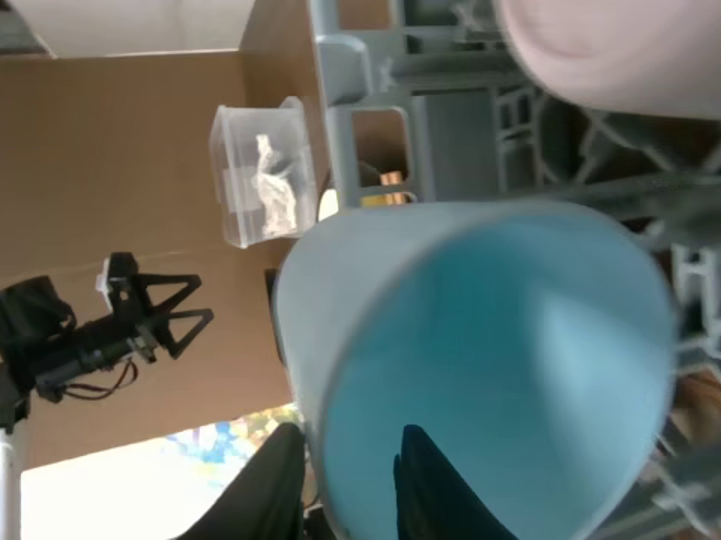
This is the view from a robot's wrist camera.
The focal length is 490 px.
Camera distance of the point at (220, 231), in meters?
1.06
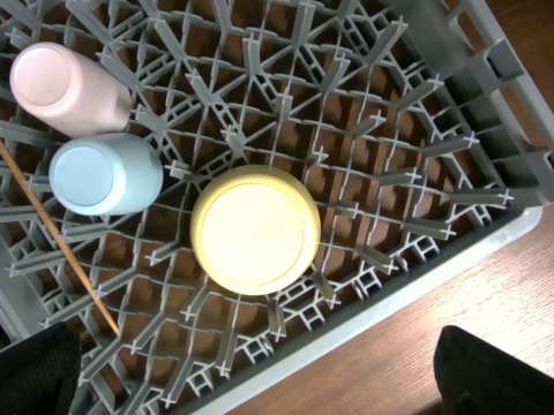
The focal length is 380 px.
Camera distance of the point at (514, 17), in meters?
0.39
